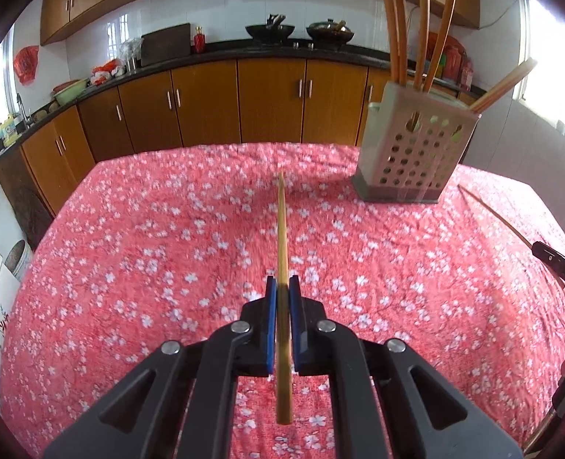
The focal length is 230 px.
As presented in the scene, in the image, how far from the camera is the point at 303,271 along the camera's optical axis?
188 mm

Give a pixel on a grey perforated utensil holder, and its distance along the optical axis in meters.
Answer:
[412, 161], 0.214 meters

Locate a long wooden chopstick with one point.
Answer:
(282,231)

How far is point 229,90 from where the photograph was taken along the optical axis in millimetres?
1062

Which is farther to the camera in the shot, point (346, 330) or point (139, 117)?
point (139, 117)

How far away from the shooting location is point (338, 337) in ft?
0.23

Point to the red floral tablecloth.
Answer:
(155, 253)

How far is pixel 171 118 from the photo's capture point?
3.669 ft

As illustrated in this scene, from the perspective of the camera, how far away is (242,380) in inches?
4.89

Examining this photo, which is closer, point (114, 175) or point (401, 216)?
point (401, 216)

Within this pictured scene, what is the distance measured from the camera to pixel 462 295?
0.539 ft

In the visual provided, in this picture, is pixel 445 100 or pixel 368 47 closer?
pixel 445 100

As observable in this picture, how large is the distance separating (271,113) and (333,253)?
122.4 centimetres

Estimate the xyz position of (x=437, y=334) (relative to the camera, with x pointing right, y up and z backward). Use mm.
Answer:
(131, -89, -141)

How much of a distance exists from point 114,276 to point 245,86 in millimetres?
1220

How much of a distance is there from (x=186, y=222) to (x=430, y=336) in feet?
0.84

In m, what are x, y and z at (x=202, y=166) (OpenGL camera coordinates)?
(-0.114, 0.090, -0.298)

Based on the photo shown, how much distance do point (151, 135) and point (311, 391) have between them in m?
1.52

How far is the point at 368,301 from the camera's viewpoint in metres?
0.17

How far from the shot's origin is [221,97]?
108.3 cm
